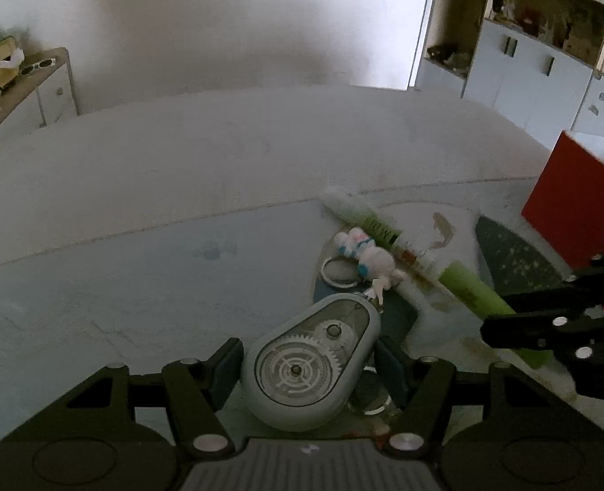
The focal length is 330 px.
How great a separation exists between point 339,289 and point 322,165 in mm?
144

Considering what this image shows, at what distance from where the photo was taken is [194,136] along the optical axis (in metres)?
0.330

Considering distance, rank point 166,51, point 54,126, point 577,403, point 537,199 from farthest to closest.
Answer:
point 166,51
point 54,126
point 537,199
point 577,403

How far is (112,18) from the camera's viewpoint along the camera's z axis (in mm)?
683

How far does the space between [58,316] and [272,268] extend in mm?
146

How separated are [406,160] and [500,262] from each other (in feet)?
0.494

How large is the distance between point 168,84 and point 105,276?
935mm

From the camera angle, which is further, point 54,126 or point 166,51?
point 166,51

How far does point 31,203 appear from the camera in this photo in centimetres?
24.2

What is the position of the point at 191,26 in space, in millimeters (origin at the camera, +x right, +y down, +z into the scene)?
(-330, -658, 806)

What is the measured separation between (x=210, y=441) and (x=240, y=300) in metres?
0.135

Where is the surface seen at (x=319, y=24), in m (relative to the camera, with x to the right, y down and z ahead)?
(0.052, -0.731, 0.933)

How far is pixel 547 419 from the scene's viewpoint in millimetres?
52

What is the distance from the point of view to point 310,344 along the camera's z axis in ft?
0.456

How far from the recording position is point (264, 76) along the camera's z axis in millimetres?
1012

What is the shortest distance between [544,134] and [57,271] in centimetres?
230.1

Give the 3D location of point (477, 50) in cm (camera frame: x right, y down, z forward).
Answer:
(125.0, -143.7, 188.2)

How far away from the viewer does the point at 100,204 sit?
24.6 centimetres

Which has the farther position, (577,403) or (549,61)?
(549,61)

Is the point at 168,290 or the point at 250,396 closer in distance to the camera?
the point at 250,396

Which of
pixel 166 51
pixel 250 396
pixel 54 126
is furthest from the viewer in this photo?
pixel 166 51

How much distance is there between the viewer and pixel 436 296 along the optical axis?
0.676ft

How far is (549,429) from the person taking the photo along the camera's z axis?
0.048m
